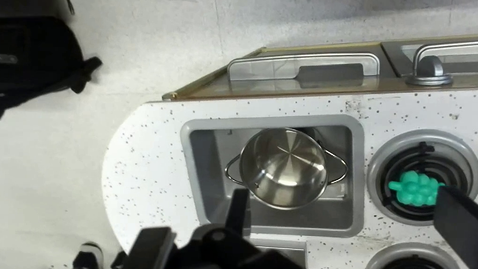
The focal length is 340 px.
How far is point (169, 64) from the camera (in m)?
1.104
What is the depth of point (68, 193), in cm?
146.1
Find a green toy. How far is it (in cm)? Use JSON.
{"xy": [413, 190], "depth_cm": 40.2}
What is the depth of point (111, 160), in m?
0.554
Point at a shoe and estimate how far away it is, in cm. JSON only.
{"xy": [87, 265], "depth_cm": 158.9}
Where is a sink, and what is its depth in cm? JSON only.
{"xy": [357, 178], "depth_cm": 46.8}
